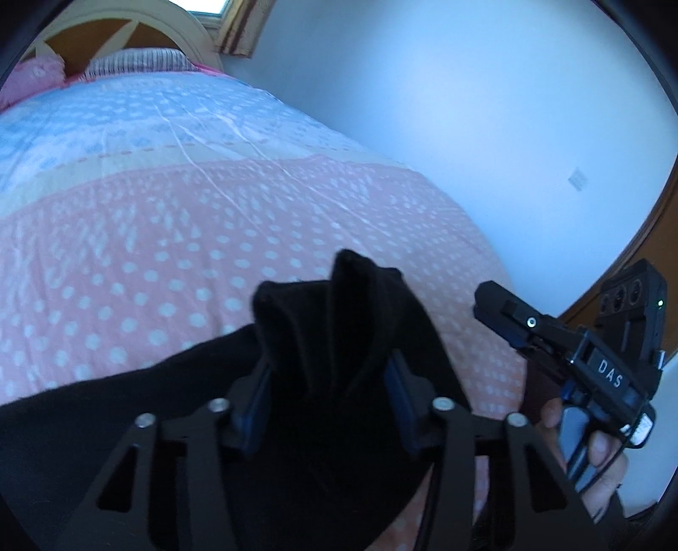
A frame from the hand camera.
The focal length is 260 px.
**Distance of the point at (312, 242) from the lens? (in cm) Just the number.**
23.2

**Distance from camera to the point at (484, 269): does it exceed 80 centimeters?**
No.

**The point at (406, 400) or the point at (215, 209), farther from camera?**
point at (215, 209)

